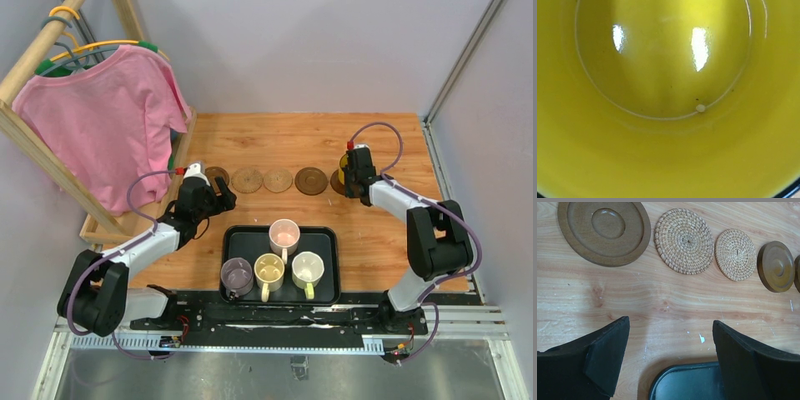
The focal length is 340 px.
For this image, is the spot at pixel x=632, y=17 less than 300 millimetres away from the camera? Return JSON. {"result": true}
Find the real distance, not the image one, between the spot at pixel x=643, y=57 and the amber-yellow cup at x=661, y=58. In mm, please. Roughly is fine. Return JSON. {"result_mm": 8}
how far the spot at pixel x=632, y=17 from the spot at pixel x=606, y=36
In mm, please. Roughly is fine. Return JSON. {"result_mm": 14}
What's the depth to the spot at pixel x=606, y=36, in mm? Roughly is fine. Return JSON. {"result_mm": 150}
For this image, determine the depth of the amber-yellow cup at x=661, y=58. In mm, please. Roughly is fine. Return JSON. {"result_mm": 152}
